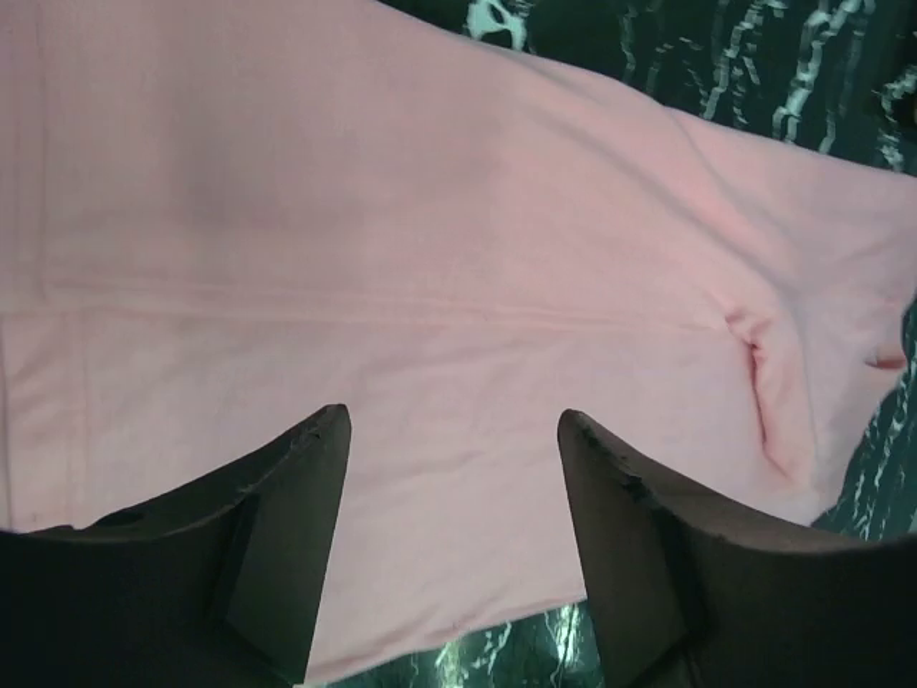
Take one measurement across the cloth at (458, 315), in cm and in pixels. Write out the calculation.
Physical size ~ 31.1 cm
Opposite edges: (458, 37), (458, 635)
Apparent size = 635 - 37 = 598 px
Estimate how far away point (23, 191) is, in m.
0.171
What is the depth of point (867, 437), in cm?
51.8
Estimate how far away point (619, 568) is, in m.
0.097
